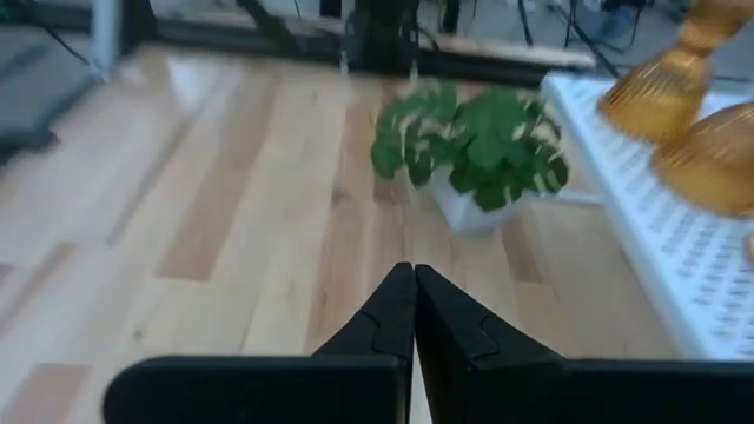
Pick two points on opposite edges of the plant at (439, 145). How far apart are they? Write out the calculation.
Actual size ~ 15.4 cm
Edge pixels: (374, 141), (560, 153)
Apparent size = sqrt((560 - 374)**2 + (153 - 141)**2) = 186 px
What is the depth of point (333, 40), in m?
0.61
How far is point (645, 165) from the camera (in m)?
0.26
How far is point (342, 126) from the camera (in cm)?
48.8
